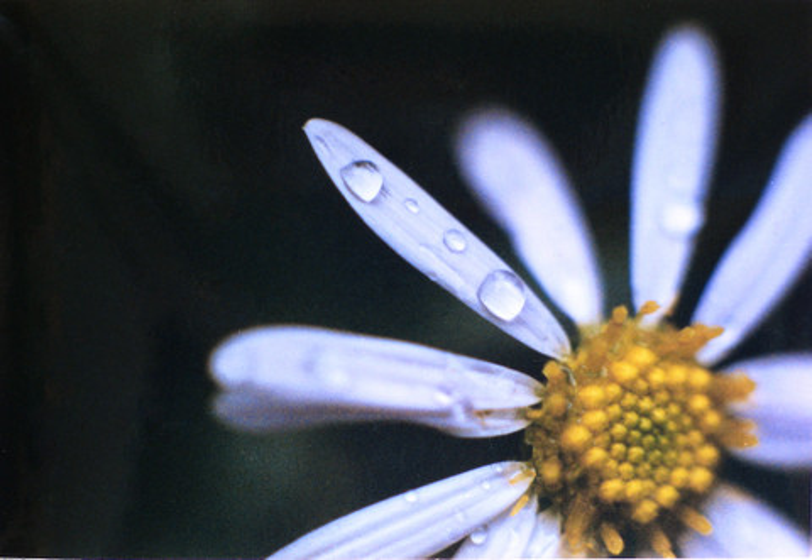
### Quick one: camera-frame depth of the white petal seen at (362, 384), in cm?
4.0 centimetres

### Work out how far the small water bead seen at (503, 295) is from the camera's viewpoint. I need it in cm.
4.3 centimetres

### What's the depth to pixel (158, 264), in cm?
4.4 centimetres

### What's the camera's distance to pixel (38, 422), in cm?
4.4 centimetres

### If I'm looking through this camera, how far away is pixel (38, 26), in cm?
4.3 centimetres

